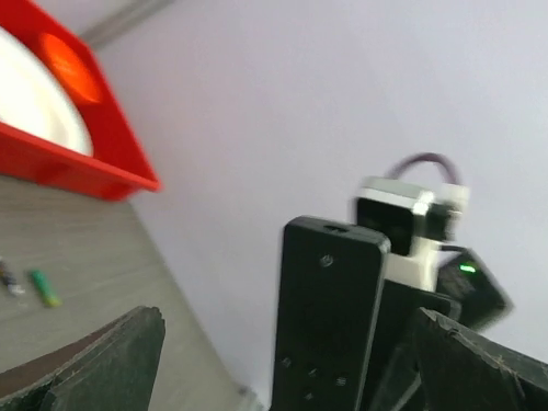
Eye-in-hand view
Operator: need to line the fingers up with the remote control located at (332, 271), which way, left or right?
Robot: Right
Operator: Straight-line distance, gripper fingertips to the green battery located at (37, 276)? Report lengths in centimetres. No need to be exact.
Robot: 40 cm
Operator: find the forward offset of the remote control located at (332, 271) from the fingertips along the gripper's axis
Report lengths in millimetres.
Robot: 15 mm
